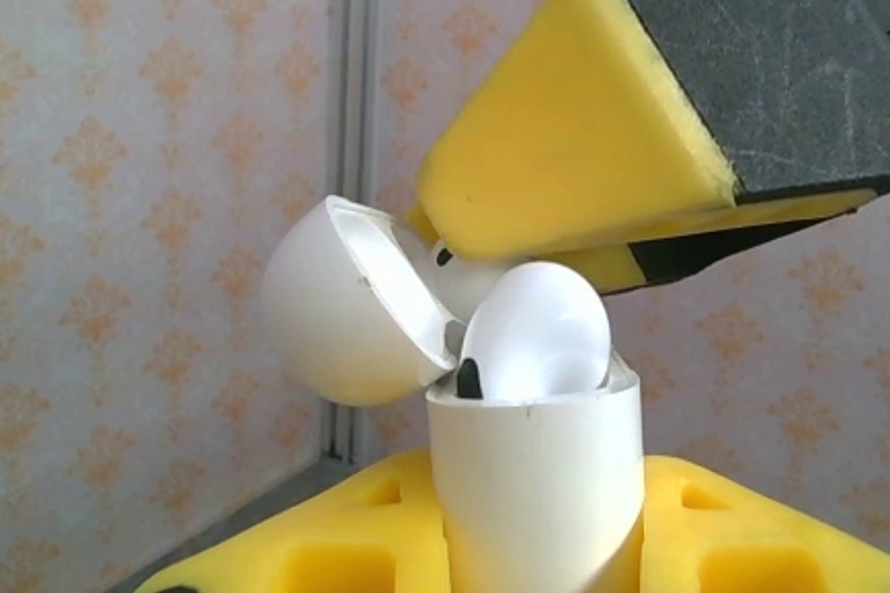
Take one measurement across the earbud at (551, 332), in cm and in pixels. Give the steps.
Actual span ~ 1.4 cm
Endpoints: (468, 332), (610, 332)
Span in the image = 610 - 468 = 142 px
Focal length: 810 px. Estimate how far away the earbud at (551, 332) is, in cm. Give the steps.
Depth = focal length * actual span / span in the image = 810 * 1.4 / 142 = 8.0 cm
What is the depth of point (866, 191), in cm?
10.4
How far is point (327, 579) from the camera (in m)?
0.07
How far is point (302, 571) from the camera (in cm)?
7.3
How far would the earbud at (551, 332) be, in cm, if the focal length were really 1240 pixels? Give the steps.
Depth = focal length * actual span / span in the image = 1240 * 1.4 / 142 = 12.2 cm
